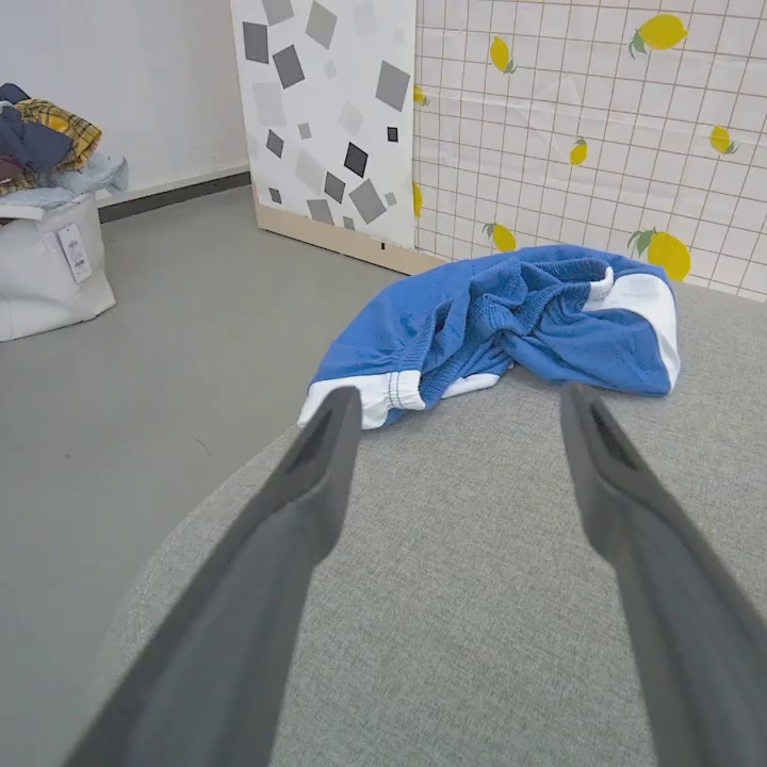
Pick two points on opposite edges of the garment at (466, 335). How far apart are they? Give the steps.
Physical size ≈ 21.7 cm
Edge pixels: (327, 352), (674, 312)
Size in the image = √((674 − 327)² + (352 − 312)²) = 349 px
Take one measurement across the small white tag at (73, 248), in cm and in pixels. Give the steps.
Physical size ≈ 10.6 cm
Edge pixels: (67, 227), (83, 279)
Size in the image = √((83 − 67)² + (279 − 227)²) = 54 px
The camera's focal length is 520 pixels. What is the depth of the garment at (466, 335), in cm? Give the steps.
Distance = focal length × physical size / size in the image = 520 × 21.7 / 349 = 32.3 cm
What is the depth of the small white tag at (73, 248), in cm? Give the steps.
Distance = focal length × physical size / size in the image = 520 × 10.6 / 54 = 102.1 cm
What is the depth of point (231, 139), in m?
1.804
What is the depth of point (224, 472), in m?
0.771
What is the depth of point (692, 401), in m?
0.321
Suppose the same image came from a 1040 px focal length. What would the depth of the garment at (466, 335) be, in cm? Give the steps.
Distance = focal length × physical size / size in the image = 1040 × 21.7 / 349 = 64.7 cm
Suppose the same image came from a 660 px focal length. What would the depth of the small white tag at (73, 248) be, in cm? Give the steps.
Distance = focal length × physical size / size in the image = 660 × 10.6 / 54 = 129.6 cm
